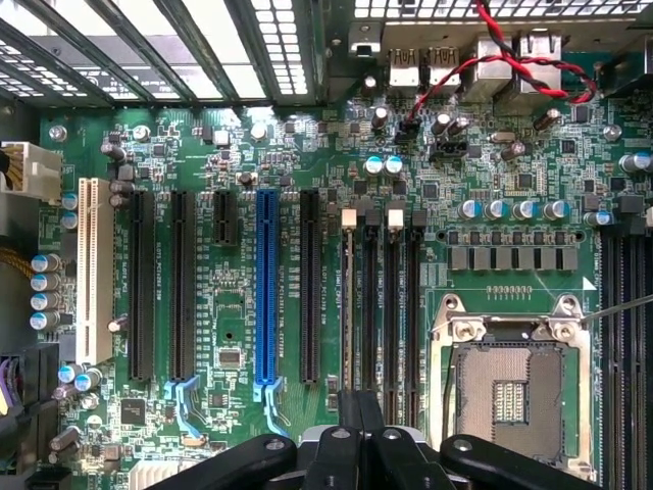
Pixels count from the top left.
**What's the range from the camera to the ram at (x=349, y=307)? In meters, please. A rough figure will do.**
0.19 meters

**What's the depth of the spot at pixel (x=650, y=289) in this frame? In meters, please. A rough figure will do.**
0.19 meters

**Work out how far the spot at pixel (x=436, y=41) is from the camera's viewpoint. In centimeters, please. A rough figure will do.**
17 centimeters

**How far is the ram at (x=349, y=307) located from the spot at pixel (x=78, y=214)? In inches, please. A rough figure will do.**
5 inches

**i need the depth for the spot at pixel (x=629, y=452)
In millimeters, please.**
190 millimeters

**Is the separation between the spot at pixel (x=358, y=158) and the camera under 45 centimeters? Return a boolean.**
True

